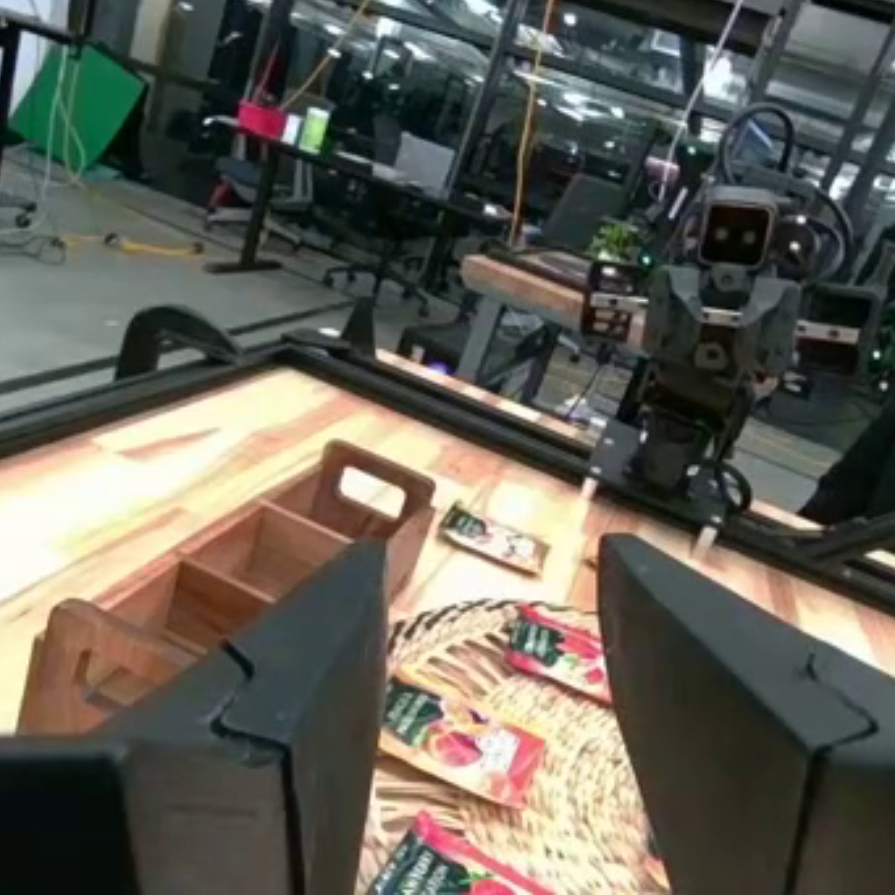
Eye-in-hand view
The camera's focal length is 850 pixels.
Q: To approach the red strawberry tea sachet @ (555, 649) from its side facing toward the gripper, should you come in from the left or right, in the camera's view?
A: left
Q: Which vertical rule-of-thirds line is the small wooden tray @ (116, 644) nearer to: right or left?
A: left
